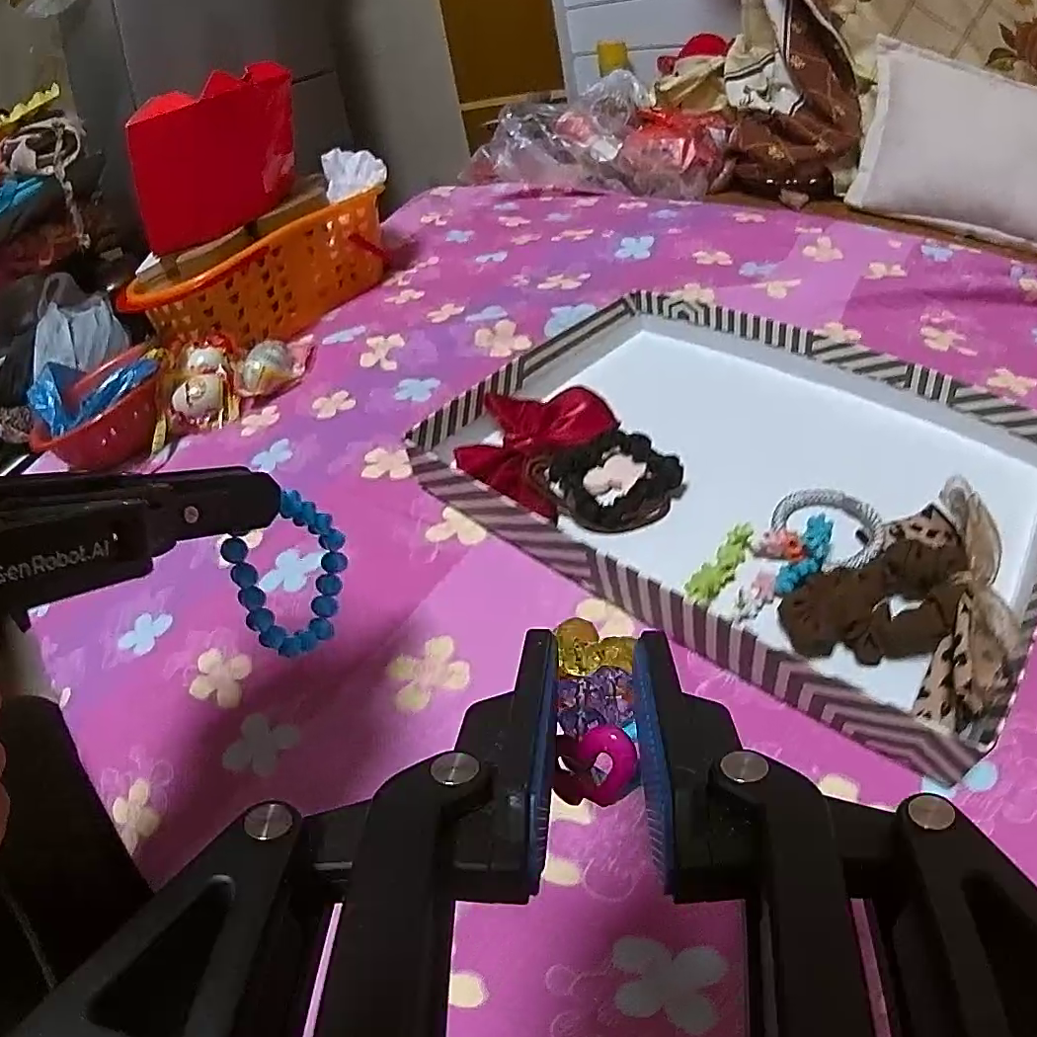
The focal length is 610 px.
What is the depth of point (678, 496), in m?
0.323
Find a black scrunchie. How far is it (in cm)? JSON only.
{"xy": [662, 478], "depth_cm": 31.2}
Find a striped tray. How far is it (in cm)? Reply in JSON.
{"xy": [875, 724], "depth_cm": 19.0}
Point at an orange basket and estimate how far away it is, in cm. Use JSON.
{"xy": [305, 260], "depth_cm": 57.0}
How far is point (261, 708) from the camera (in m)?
0.252
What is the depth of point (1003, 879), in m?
0.047
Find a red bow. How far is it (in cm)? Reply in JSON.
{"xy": [574, 416], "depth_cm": 35.6}
